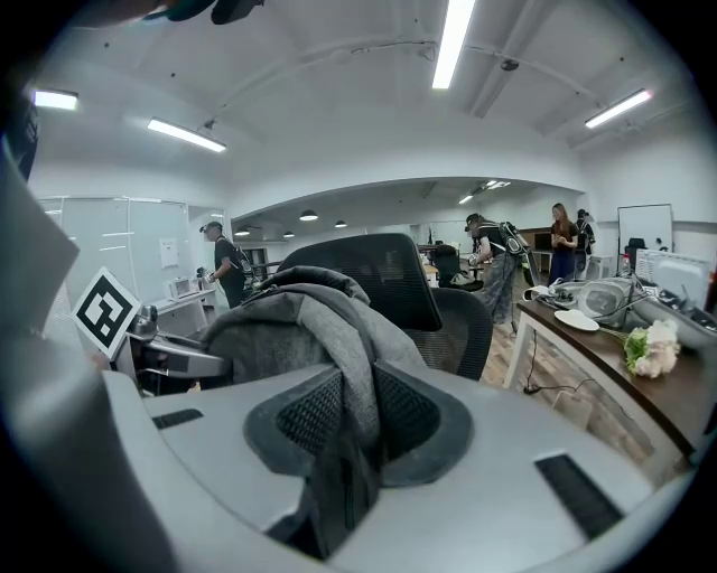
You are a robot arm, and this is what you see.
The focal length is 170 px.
The distance from the chair at (385,269) to the spot at pixel (375,181) is 3.14 meters.
In this image, the depth of the chair at (385,269) is roughly 0.29 meters.
The spot at pixel (493,147) lies at roughly 2.26 meters from the camera.
In the comparison between the spot at pixel (303,181) and the spot at pixel (454,158), the closer to the camera is the spot at pixel (454,158).
The camera's distance to the spot at pixel (372,250) comes out to 0.31 meters.
Of the pair the spot at pixel (375,181) and the spot at pixel (483,328), the one farther out is the spot at pixel (375,181).
